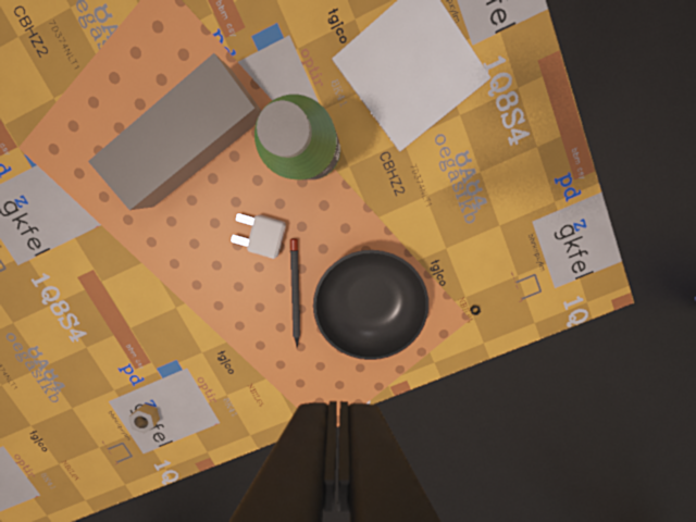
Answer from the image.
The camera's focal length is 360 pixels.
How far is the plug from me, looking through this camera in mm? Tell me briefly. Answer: The scene depth at the plug is 349 millimeters.
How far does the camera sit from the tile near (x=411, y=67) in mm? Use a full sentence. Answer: The tile near (x=411, y=67) has a depth from the camera of 323 millimeters.
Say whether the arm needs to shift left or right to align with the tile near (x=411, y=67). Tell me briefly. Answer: The tile near (x=411, y=67) is positioned to the gripper's right.
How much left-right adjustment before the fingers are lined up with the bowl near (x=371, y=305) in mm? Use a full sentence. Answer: The sideways correction needed to align the end effector with the bowl is 31 millimeters right.
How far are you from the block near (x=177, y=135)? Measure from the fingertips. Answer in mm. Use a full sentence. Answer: Distance from the claw tips to the block near (x=177, y=135) is estimated at 293 millimeters.
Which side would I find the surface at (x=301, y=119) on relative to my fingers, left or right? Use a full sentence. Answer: In this image, the surface at (x=301, y=119) sits on the gripper's left.
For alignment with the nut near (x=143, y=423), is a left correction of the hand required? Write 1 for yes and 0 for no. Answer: 1
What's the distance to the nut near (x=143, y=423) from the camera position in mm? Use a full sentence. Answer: By my estimate, the nut near (x=143, y=423) is 407 millimeters from the camera.
